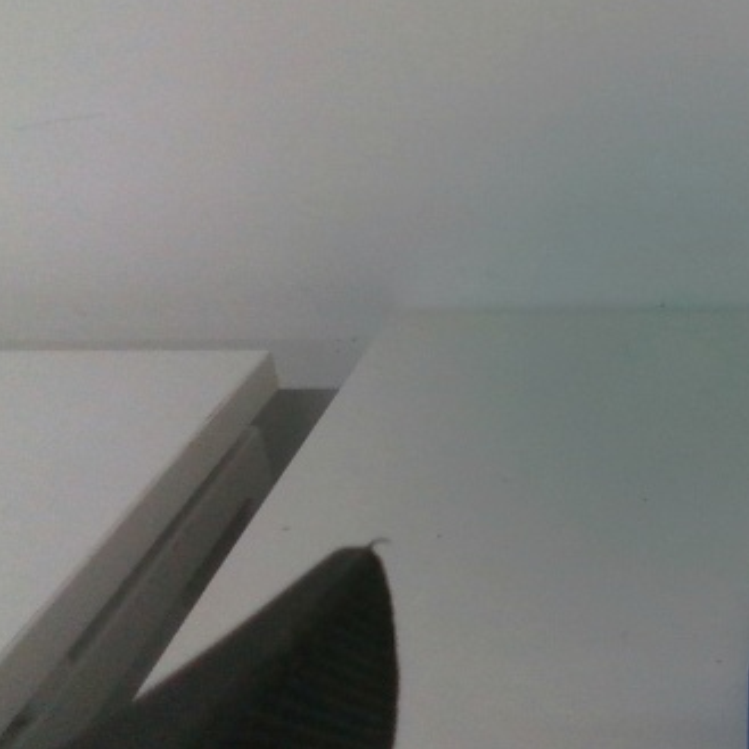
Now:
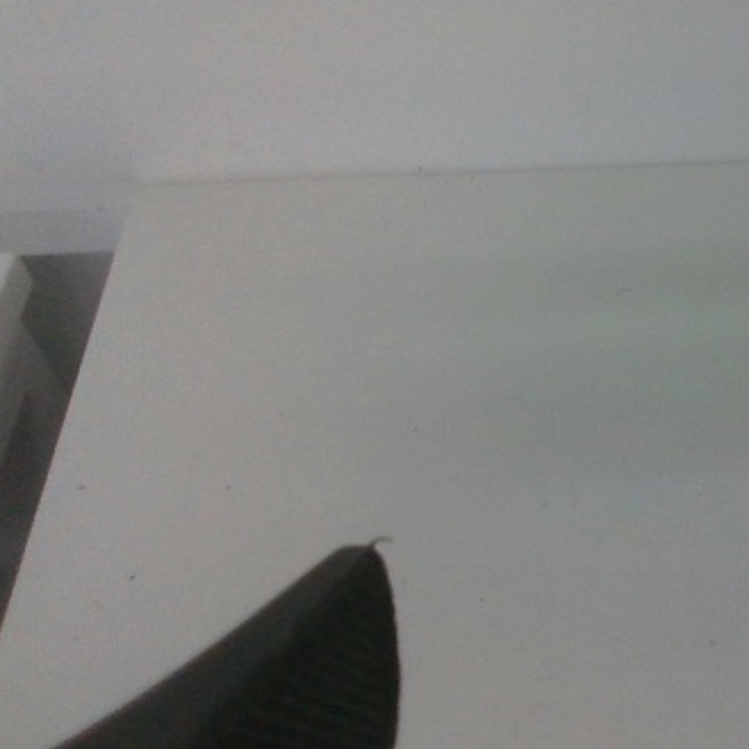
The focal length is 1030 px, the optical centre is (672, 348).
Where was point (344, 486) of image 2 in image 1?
[561, 546]
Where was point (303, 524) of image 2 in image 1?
[511, 577]
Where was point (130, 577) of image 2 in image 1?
hidden
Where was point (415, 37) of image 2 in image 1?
[673, 158]
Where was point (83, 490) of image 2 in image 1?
[284, 530]
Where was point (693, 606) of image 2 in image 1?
out of view
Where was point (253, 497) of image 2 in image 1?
[460, 548]
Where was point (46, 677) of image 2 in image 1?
hidden
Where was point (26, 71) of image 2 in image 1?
[316, 185]
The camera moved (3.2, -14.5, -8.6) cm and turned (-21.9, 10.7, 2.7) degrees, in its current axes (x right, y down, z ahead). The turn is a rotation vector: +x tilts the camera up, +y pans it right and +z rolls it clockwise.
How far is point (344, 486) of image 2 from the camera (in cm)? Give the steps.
In image 1: (561, 546)
Lens distortion: small
Without the rotation = (561, 546) rotated by (21.9, -10.7, -2.7) degrees = (358, 156)
Disparity in y = 156 − 486 = -330 px
Pixels from centre = 156 − 348 = -192 px
Depth = (focal length × move down − pixels from centre × move ahead) ÷ disparity = (1030 × (-14.5) − (-192) × (-8.6)) ÷ (-330) = (-14935 − 1651.2) ÷ (-330) = -16586.2 ÷ (-330) = 50.3 cm
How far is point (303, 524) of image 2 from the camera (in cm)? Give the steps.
In image 1: (511, 577)
Lens distortion: small
Without the rotation = (511, 577) rotated by (21.9, -10.7, -2.7) degrees = (309, 191)
Disparity in y = 191 − 524 = -333 px
Pixels from centre = 191 − 348 = -157 px
Depth = (focal length × move down − pixels from centre × move ahead) ÷ disparity = (1030 × (-14.5) − (-157) × (-8.6)) ÷ (-333) = (-14935 − 1350.2) ÷ (-333) = -16285.2 ÷ (-333) = 48.9 cm
